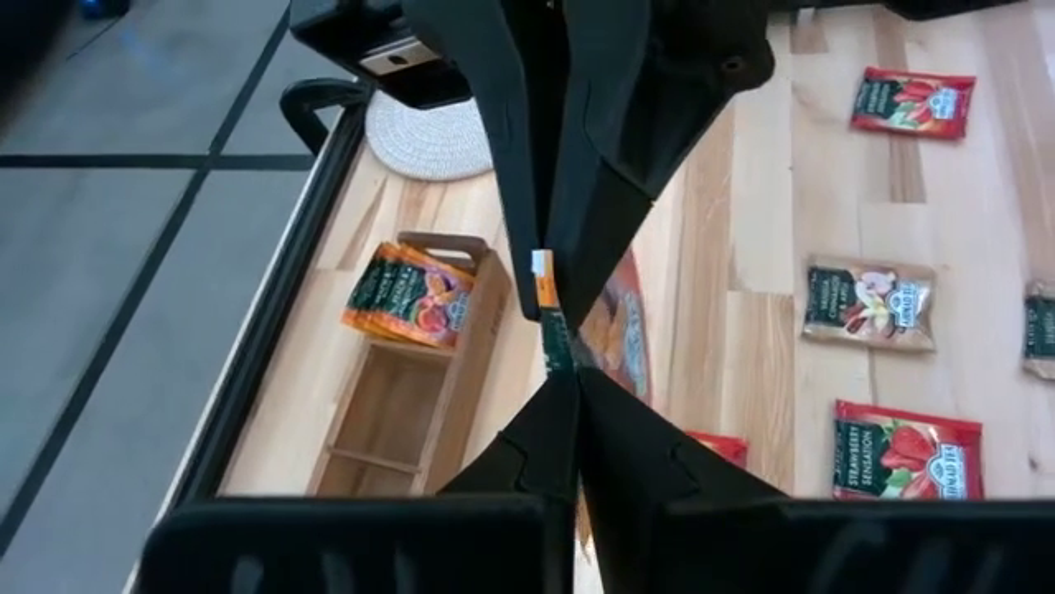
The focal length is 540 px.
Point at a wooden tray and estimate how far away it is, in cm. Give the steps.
Pixel: (386, 414)
Opposite edges: (363, 354), (479, 396)
Size in the image = sqrt((479 - 363)^2 + (396 - 354)^2) = 123 px
Actual size ≈ 8.6 cm
Depth = focal length * actual size / size in the image = 540 * 8.6 / 123 = 37.8 cm
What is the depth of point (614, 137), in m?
0.107
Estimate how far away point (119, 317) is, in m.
1.784
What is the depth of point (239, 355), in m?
0.441
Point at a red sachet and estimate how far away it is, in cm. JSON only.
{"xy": [907, 452], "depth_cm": 30.6}
